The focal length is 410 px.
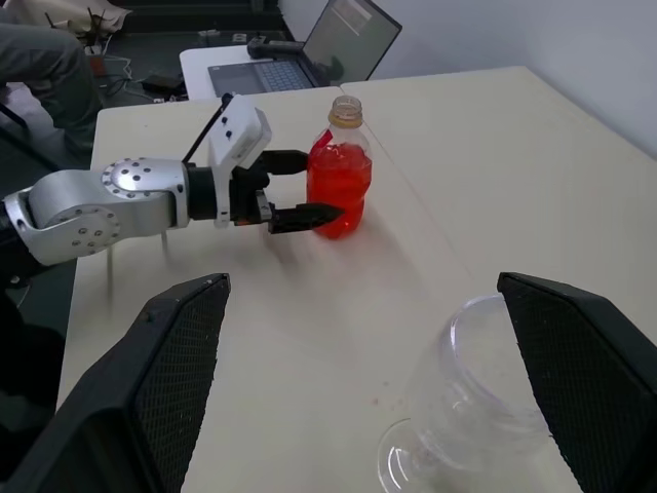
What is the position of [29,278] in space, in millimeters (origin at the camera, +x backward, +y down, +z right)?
(-314, 26, -231)

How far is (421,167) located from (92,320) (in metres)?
0.417

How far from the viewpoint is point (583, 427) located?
0.233ft

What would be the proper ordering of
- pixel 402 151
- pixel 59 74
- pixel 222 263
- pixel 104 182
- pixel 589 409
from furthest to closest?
pixel 59 74, pixel 402 151, pixel 222 263, pixel 104 182, pixel 589 409

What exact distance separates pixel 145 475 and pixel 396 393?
0.296m

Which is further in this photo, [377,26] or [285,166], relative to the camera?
[377,26]

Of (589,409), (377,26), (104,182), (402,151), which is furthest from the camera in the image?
(377,26)

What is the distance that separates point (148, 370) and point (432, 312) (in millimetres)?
355

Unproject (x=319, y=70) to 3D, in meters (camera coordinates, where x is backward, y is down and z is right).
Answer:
(-0.923, -0.400, -0.012)

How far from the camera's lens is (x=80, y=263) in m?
0.404

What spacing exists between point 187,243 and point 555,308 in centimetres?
39.6

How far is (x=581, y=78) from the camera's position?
0.664 metres

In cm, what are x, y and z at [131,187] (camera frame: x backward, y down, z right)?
(-31.9, -4.6, -15.3)

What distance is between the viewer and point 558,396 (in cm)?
7.8

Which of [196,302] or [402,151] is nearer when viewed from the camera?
[196,302]

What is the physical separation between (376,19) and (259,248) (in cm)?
63.9

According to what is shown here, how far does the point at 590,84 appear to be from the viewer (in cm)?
65.3

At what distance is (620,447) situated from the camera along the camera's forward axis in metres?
0.063

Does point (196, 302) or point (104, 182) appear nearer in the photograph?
point (196, 302)

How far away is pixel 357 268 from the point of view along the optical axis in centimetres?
42.0

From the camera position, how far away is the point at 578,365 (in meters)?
0.073

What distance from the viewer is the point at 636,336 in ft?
0.220
